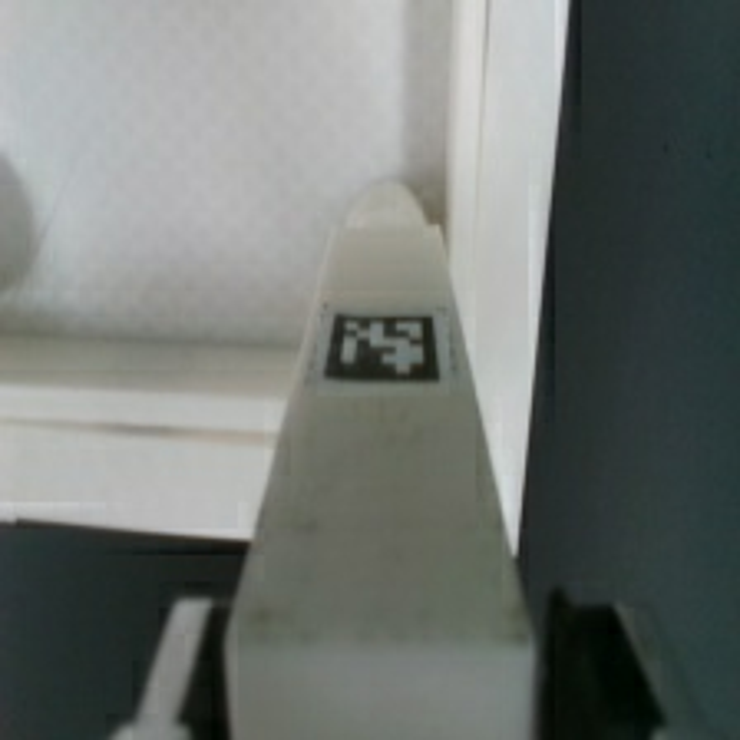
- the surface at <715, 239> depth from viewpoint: 7.0 in
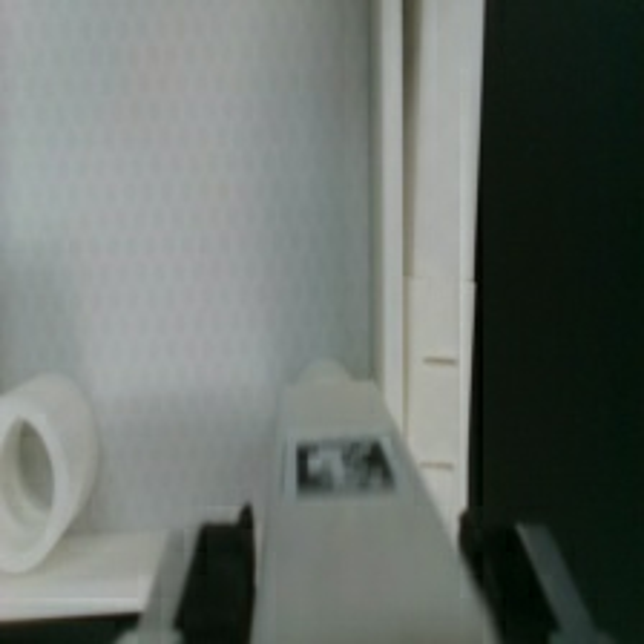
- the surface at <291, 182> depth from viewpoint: 6.7 in
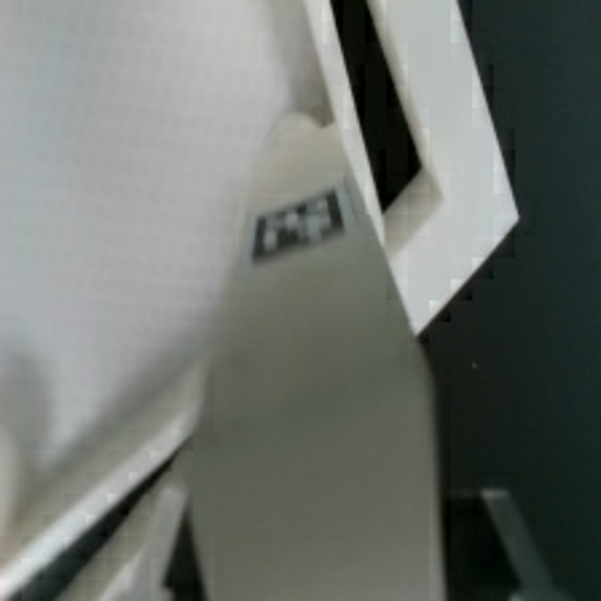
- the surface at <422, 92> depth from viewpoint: 5.6 in
